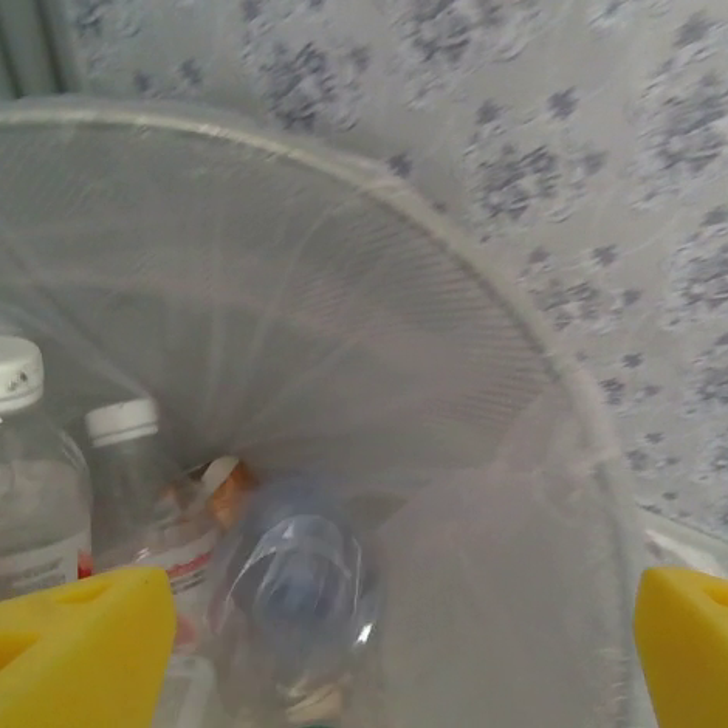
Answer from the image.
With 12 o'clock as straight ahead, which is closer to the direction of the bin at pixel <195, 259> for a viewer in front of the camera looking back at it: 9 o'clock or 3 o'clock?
3 o'clock
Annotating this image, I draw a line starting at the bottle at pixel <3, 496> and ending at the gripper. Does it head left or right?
right
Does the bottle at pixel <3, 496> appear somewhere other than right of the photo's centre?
yes
